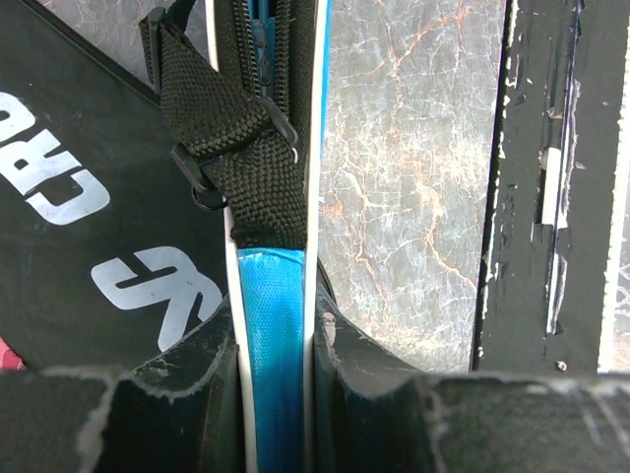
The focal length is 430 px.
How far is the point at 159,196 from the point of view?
0.330 metres

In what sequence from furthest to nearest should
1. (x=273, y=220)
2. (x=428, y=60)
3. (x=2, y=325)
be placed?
1. (x=428, y=60)
2. (x=2, y=325)
3. (x=273, y=220)

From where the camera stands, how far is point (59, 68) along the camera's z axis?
32.4cm

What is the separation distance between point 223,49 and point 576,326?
41.6 cm

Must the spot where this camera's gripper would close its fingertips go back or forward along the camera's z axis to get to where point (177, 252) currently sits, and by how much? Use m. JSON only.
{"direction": "forward", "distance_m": 0.178}

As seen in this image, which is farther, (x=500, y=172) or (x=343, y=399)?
(x=500, y=172)

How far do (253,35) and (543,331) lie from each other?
390mm

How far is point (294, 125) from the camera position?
0.329 ft

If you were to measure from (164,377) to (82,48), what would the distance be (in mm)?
350

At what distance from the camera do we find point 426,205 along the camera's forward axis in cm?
38.4

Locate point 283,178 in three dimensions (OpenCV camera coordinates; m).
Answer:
(-0.007, -0.013, 0.093)

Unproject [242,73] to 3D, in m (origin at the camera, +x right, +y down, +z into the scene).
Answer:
(-0.017, -0.038, 0.100)

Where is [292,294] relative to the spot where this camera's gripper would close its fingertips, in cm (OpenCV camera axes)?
(0.8, -0.6, -5.4)

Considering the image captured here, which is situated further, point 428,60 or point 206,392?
point 428,60

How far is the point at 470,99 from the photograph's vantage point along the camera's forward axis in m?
0.391

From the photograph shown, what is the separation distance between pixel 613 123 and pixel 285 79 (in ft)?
1.389

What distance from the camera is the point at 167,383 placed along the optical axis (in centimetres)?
6.7

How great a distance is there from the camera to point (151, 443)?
0.049 meters

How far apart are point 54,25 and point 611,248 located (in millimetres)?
520

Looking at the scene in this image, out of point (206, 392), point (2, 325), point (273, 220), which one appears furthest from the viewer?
point (2, 325)

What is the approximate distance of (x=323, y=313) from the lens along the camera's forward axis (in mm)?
110

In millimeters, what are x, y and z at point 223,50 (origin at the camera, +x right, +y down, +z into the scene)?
(-22, -45, 102)

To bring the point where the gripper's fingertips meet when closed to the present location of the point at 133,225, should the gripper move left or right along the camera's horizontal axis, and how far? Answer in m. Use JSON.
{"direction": "left", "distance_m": 0.127}

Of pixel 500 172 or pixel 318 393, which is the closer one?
pixel 318 393

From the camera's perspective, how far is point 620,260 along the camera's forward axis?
1.349 feet

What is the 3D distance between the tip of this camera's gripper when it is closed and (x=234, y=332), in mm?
51

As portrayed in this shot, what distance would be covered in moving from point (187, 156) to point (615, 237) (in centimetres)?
44.0
